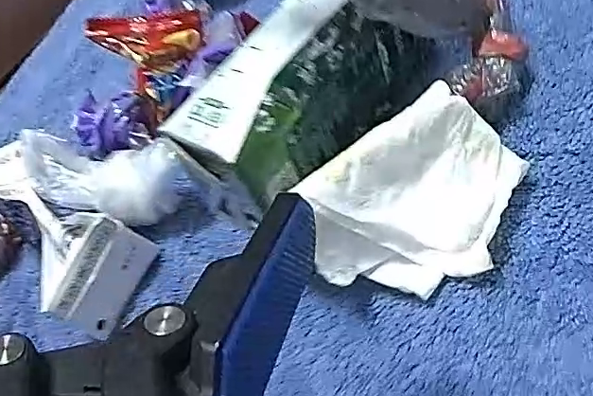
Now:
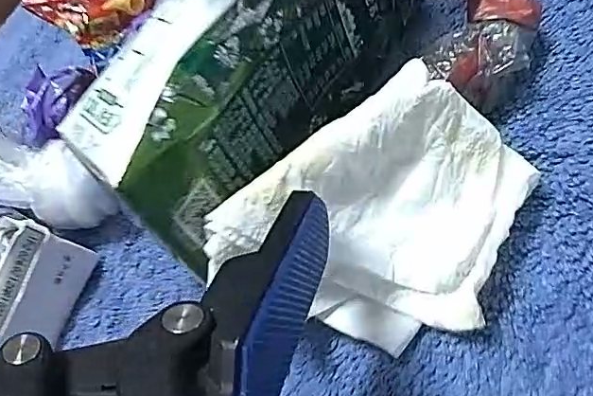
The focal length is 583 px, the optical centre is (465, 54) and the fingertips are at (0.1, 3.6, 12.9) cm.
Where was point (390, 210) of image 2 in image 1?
[420, 190]
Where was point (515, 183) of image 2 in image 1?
[510, 172]
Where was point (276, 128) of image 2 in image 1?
[334, 131]
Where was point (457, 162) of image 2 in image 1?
[469, 156]
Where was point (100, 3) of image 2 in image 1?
[160, 38]
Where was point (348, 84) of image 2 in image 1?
[380, 104]
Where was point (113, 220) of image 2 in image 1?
[173, 217]
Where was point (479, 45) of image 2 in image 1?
[483, 74]
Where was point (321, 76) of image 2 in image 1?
[364, 96]
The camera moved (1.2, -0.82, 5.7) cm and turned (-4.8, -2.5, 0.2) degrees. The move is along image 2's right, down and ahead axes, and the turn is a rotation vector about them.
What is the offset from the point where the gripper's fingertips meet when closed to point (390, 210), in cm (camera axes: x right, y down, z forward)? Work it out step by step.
Match in image 1: (420, 190)
Lens distortion: small
Without the rotation = (420, 190) rotated by (4.8, 2.5, -0.2) degrees = (446, 139)
Shift in y = 139 - 210 = -71 px
Pixels from centre = 139 - 54 = 85 px
Depth = (focal length * move down - pixels from centre * move ahead) / shift = (583 * (-0.82) - 85 * 5.7) / (-71) = (-478.06 - 484.5) / (-71) = -962.56 / (-71) = 13.6 cm
Right of the camera = (x - centre x) * depth / focal length = (390 - 465) * 13.6 / 583 = -1.7 cm
Down from the camera = (y - centre y) * depth / focal length = (210 - 54) * 13.6 / 583 = 3.6 cm
Offset = (right, down, depth) - fingertips = (-1.7, 3.6, 13.6) - (0.1, 3.6, 12.9) = (-1.8, 0.0, 0.7) cm
Between the fingers? maybe
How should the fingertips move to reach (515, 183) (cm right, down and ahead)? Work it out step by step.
Match in image 1: (510, 172)
Lens distortion: small
Without the rotation = (510, 172) rotated by (4.8, 2.5, -0.2) degrees = (535, 122)
Shift in y = 122 - 183 = -61 px
Pixels from centre = 122 - 54 = 68 px
Depth = (focal length * move down - pixels from centre * move ahead) / shift = (583 * (-0.82) - 68 * 5.7) / (-61) = (-478.06 - 387.6) / (-61) = -865.66 / (-61) = 14.2 cm
Right of the camera = (x - centre x) * depth / focal length = (515 - 465) * 14.2 / 583 = 1.2 cm
Down from the camera = (y - centre y) * depth / focal length = (183 - 54) * 14.2 / 583 = 3.1 cm
Offset = (right, down, depth) - fingertips = (1.2, 3.1, 14.2) - (0.1, 3.6, 12.9) = (1.1, -0.5, 1.3) cm
Between the fingers? maybe
